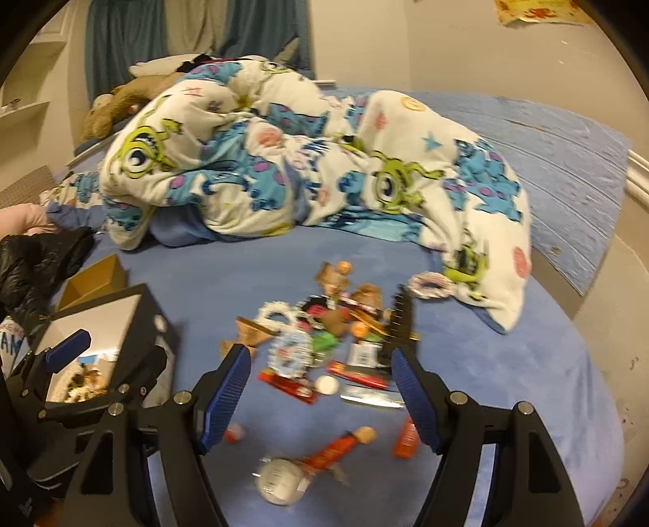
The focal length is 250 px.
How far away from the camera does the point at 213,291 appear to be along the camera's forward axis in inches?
18.38

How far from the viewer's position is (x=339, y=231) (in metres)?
0.60

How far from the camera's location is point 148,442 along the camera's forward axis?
6.3 centimetres

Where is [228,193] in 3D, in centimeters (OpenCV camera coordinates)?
(-21.6, -20.6, 54.0)

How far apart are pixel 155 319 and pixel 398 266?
0.43 metres

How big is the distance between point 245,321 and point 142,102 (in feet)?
4.39

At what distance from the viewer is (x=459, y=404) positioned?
2.70 inches

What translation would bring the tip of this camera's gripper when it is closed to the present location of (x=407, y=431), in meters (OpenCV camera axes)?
(0.095, 0.129, 0.095)

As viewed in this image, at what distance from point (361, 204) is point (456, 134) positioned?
338 mm

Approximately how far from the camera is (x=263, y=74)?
569 millimetres

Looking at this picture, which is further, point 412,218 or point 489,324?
point 412,218

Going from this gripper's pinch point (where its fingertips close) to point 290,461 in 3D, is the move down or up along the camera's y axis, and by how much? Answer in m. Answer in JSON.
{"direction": "down", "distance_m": 0.155}

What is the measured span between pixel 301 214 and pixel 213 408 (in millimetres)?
592

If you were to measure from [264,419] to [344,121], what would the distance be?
0.75 metres

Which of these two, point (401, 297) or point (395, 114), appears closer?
point (401, 297)

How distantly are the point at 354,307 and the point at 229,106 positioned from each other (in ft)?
2.15

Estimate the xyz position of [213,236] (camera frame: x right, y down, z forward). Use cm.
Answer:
(-28.9, -11.8, 62.9)

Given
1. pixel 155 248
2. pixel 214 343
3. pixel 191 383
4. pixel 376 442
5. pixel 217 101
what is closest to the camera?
pixel 376 442

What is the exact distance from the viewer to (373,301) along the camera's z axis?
378 mm

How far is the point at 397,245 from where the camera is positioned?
526 millimetres

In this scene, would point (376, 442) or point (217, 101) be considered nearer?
point (376, 442)

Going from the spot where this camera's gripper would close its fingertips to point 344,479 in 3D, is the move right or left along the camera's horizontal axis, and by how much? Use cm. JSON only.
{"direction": "right", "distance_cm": 2.5}

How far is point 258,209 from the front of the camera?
57.3 centimetres

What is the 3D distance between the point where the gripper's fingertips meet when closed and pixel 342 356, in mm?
211

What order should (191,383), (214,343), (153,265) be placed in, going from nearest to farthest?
(191,383)
(214,343)
(153,265)

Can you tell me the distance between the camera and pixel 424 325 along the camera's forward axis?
0.35m

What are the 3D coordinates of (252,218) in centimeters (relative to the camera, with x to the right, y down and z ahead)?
(-16.5, -14.9, 57.9)
